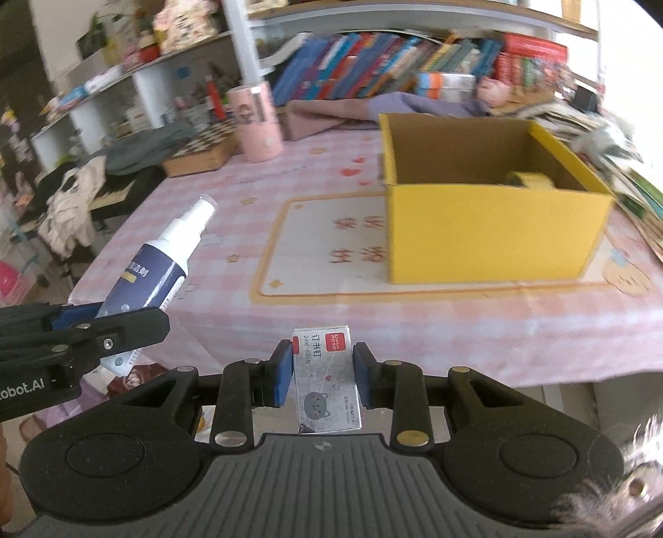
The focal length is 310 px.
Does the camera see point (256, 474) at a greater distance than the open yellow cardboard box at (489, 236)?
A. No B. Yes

A

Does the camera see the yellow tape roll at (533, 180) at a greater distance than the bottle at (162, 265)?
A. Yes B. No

A

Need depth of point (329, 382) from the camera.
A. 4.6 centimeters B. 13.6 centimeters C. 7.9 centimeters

B

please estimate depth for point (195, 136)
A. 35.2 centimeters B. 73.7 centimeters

B

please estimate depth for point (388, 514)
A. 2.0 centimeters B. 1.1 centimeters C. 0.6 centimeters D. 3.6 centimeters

D

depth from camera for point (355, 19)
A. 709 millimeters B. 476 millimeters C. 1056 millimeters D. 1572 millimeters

A

